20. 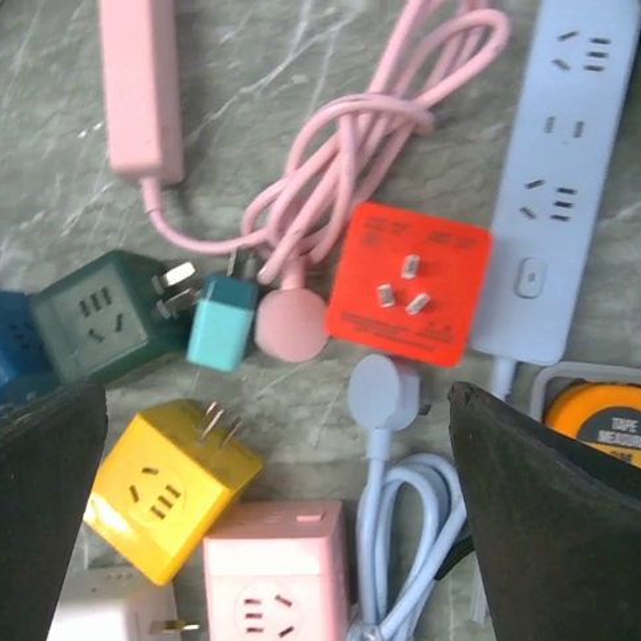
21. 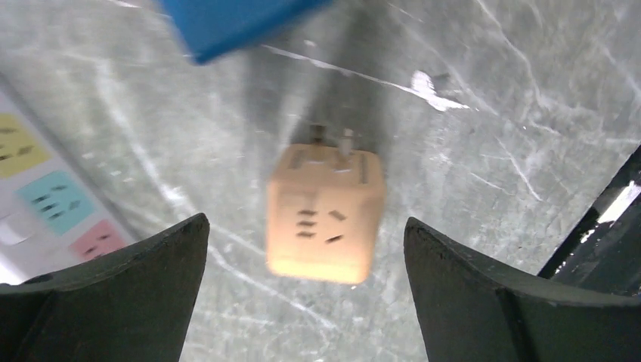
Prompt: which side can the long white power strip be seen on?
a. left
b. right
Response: a. left

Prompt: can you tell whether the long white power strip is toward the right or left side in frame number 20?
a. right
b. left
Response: a. right

